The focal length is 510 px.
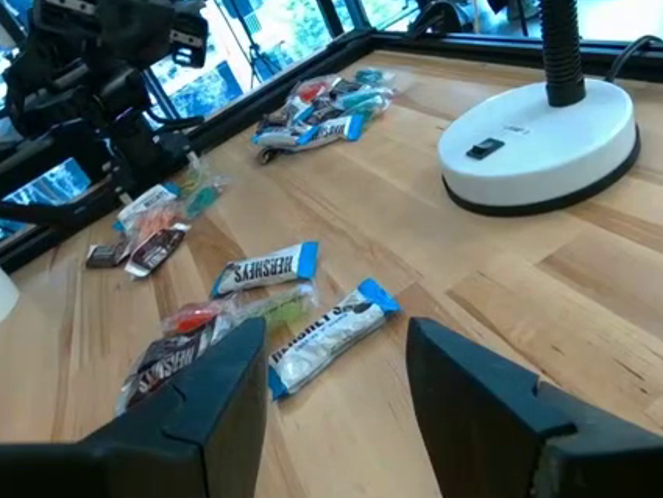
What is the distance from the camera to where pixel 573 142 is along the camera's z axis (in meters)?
0.32

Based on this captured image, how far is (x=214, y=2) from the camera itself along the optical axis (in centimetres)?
323.5

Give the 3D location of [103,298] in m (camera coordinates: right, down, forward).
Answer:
(-0.227, 0.050, 0.485)

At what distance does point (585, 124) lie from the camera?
329 millimetres

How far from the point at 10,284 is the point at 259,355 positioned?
60.8cm

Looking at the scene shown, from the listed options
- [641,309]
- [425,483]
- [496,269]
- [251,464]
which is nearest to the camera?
[251,464]

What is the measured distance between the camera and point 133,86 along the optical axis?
63.5 cm

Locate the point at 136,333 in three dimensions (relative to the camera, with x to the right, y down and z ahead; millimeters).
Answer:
(-164, 71, 411)

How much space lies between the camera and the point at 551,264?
29.1 centimetres

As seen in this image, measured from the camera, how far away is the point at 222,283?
39.9 centimetres

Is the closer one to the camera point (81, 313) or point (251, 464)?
point (251, 464)

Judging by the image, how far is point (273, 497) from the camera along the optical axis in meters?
0.24

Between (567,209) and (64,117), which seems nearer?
(567,209)

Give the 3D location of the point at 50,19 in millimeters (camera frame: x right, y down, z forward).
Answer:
(-268, -218, 460)

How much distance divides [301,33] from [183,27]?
3.18 metres

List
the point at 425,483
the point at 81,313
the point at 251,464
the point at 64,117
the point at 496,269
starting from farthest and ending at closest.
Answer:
1. the point at 64,117
2. the point at 81,313
3. the point at 496,269
4. the point at 425,483
5. the point at 251,464

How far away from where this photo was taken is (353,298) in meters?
0.31

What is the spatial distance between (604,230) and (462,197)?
3.67 inches

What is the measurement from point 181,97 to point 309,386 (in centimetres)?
338.6

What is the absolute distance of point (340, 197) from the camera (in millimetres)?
448

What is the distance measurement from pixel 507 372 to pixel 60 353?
454mm

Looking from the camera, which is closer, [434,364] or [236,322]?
[434,364]

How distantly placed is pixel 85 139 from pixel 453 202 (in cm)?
95.9
